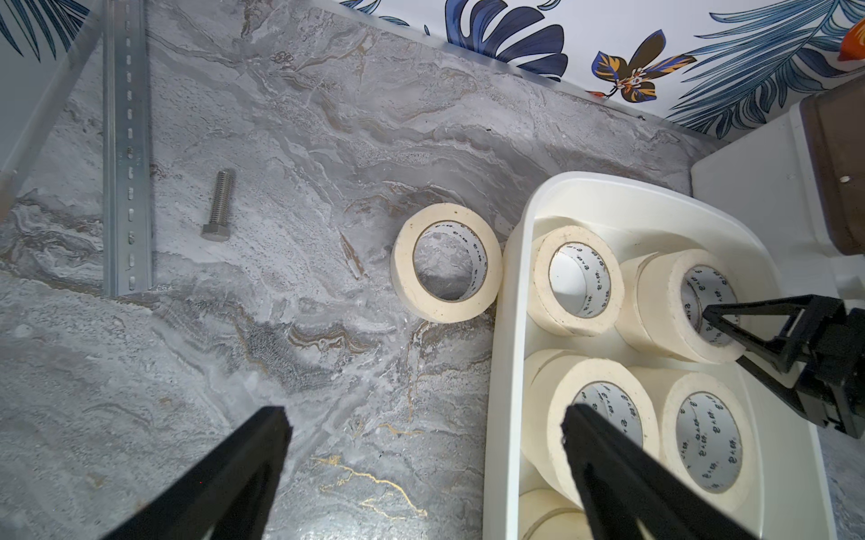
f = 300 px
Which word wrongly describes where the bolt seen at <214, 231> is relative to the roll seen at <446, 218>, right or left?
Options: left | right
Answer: right
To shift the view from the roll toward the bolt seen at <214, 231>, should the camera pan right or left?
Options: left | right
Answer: left
